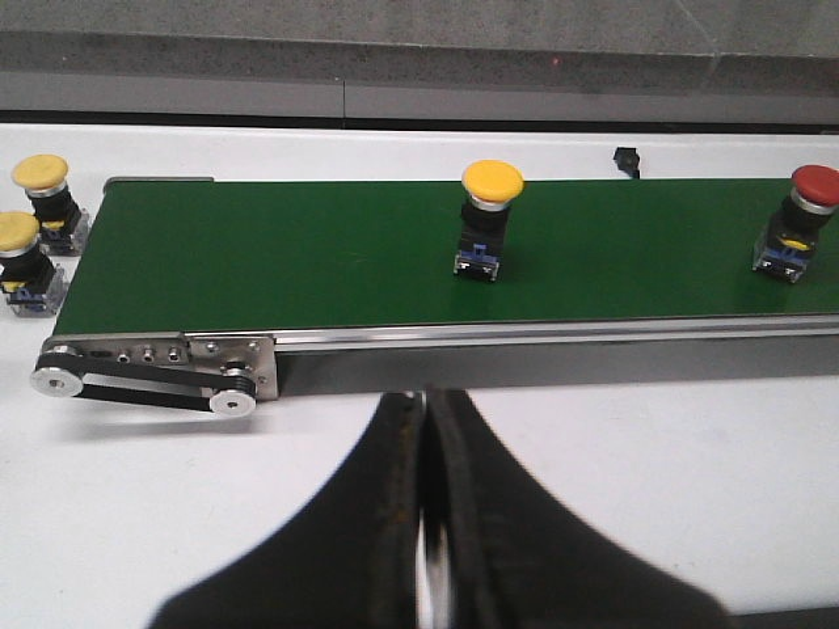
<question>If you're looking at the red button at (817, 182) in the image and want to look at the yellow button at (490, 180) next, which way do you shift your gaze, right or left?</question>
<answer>left</answer>
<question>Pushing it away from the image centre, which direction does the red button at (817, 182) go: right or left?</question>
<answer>right</answer>
